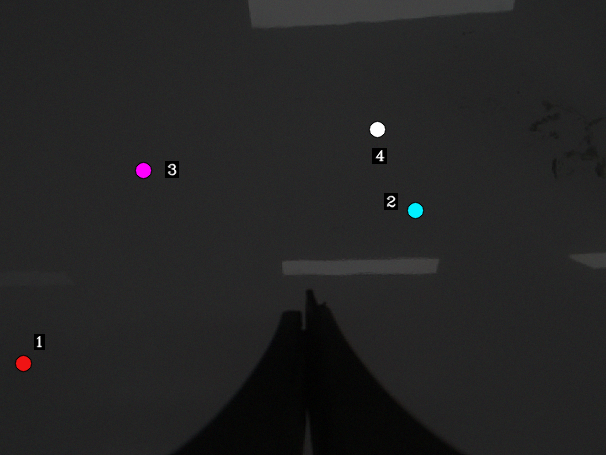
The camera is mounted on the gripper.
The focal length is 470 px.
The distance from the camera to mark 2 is 32.9 centimeters.
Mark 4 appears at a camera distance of 33.9 centimeters.
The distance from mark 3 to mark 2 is 20.0 centimeters.
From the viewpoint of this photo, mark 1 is 33.1 centimeters away.
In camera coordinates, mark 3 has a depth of 34.6 centimeters.
